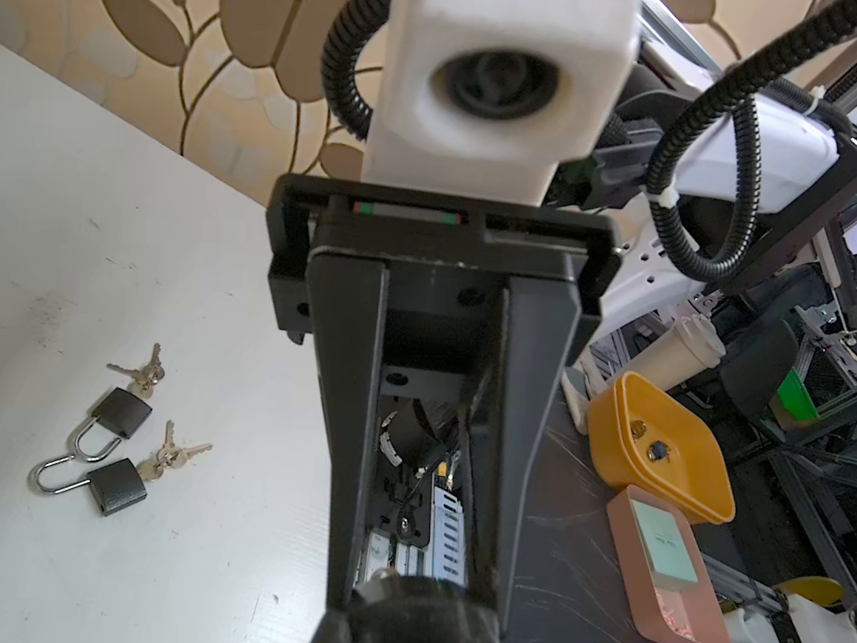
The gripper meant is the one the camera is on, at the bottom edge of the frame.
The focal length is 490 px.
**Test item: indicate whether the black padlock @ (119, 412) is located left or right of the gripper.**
Left

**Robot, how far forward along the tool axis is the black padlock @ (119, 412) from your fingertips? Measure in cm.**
Roughly 26.4 cm

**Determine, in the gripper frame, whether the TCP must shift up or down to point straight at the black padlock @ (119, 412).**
Down

